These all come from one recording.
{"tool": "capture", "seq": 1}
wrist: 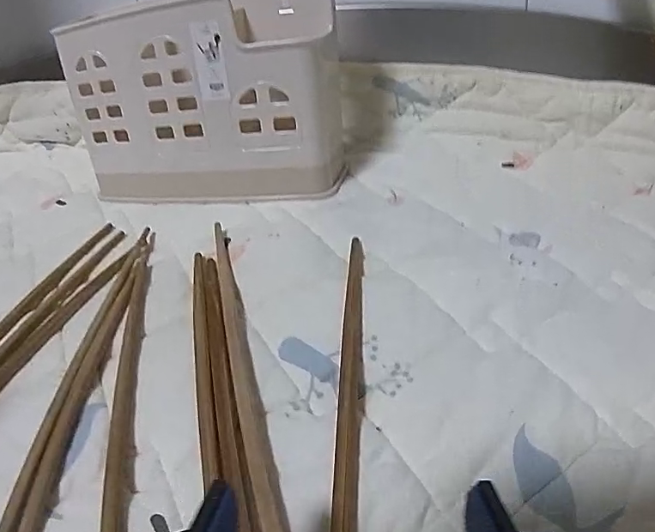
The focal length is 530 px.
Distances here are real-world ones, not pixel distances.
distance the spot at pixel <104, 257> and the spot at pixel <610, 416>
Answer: 297 millimetres
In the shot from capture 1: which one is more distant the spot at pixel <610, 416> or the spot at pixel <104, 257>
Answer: the spot at pixel <104, 257>
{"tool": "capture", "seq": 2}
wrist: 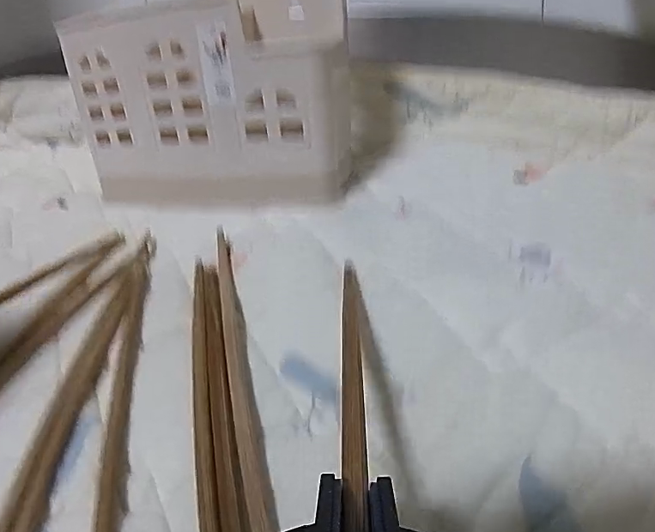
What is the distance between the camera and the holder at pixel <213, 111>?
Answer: 315 millimetres
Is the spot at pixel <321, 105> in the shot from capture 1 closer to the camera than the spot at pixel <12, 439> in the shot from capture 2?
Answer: no
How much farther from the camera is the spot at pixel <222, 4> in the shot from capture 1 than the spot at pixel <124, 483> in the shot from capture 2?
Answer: 103 millimetres
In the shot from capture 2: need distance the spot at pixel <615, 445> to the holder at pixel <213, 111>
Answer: 282 millimetres
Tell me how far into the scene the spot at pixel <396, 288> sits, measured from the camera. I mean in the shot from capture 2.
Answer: 263 millimetres
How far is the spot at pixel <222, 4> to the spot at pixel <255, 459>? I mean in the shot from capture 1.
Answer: 247 millimetres
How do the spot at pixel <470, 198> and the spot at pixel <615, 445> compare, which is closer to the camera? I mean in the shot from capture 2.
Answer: the spot at pixel <615, 445>
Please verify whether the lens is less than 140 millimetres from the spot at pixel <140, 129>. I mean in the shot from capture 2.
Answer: no
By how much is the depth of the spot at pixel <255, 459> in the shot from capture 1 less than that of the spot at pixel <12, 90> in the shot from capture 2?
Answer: 253 millimetres
